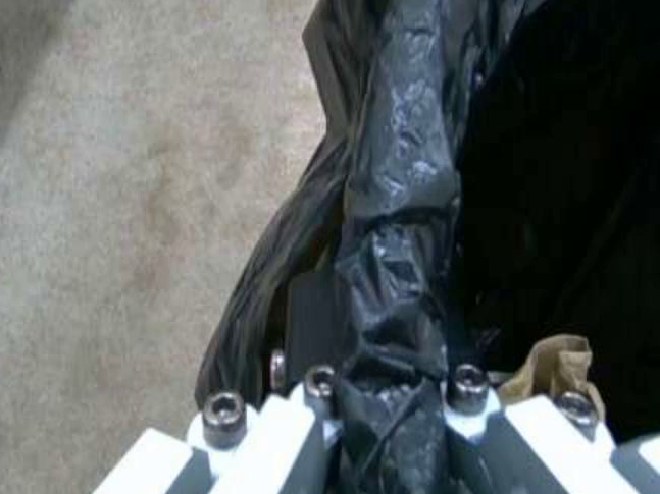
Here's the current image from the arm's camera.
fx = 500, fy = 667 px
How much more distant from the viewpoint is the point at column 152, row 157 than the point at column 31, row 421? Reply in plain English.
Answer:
The gap is 15.2 cm.
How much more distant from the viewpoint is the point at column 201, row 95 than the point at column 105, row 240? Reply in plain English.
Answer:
The gap is 11.6 cm.
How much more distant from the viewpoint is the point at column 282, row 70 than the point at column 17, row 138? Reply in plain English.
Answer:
The gap is 13.5 cm.
